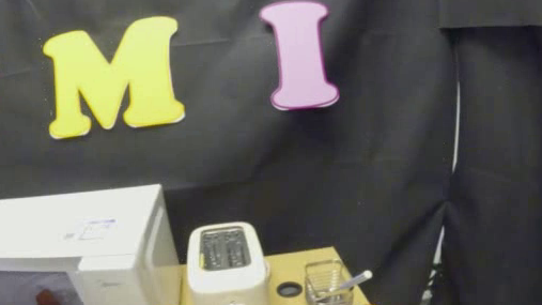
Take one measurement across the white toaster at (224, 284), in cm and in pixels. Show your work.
True span ≈ 12.7 cm
Edges: (186, 286), (269, 283)
Span in the image = √((269 − 186)² + (286 − 283)²) = 83 px
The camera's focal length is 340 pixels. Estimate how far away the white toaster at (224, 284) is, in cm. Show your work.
Distance from the camera = focal length × true span / span in the image = 340 × 12.7 / 83 = 52.0 cm
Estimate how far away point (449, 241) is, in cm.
97.9
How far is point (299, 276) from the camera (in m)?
0.73
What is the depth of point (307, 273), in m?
0.61
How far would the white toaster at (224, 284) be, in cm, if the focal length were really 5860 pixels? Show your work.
Distance from the camera = focal length × true span / span in the image = 5860 × 12.7 / 83 = 896.7 cm
